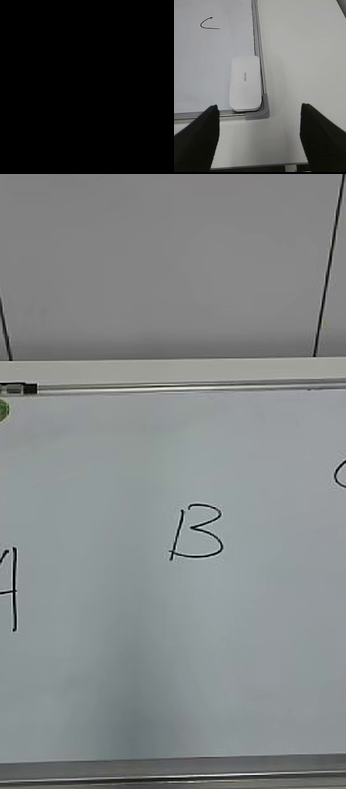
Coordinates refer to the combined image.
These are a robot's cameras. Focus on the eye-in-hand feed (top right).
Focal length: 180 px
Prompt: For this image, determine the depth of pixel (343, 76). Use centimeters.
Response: Approximately 38.6 centimeters.

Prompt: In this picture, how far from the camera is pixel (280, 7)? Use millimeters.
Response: Approximately 520 millimeters.

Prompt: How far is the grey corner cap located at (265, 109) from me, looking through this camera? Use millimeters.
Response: Approximately 328 millimeters.

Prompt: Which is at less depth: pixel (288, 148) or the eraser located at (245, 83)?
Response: Pixel (288, 148).

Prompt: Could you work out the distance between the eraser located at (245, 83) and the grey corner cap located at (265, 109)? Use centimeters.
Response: Approximately 6.8 centimeters.

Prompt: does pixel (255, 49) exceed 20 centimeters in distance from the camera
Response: Yep.

